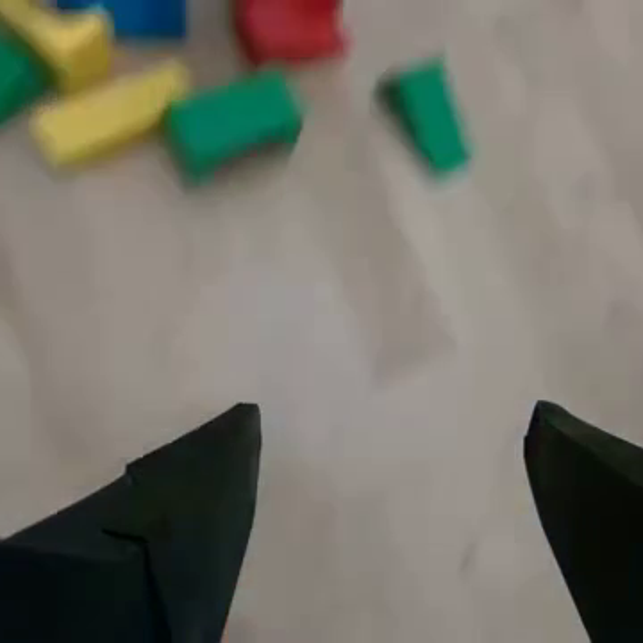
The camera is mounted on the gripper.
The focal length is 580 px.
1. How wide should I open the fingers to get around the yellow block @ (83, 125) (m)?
Close to 0.028 meters.
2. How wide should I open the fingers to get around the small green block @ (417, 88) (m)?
Close to 0.031 meters.
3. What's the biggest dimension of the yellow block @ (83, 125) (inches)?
Looks like 2.8 inches.
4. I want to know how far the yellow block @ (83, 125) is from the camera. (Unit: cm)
It's roughly 26.3 centimeters from the lens.
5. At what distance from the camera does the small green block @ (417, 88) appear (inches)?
12.0 inches, roughly.
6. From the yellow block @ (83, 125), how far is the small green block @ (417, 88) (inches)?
Roughly 6.6 inches.
